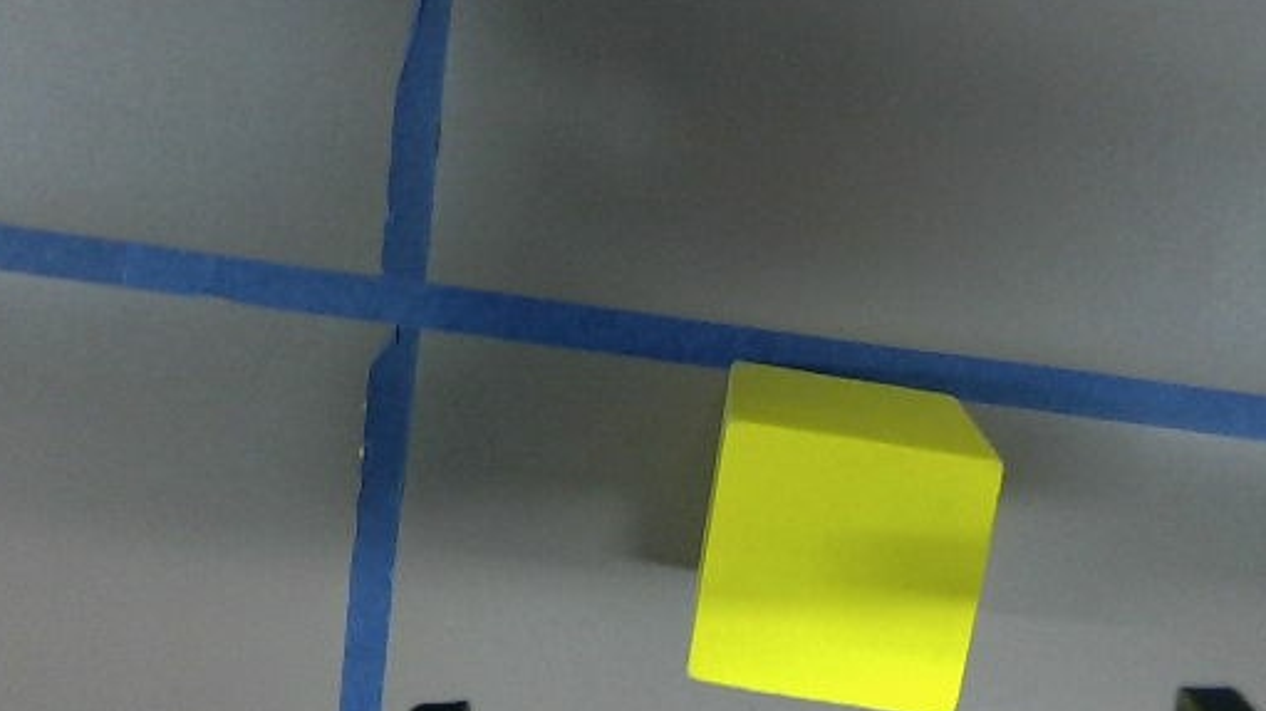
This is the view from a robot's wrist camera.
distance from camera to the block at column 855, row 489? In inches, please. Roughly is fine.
Roughly 7 inches.
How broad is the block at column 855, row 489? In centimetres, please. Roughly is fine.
Roughly 5 centimetres.
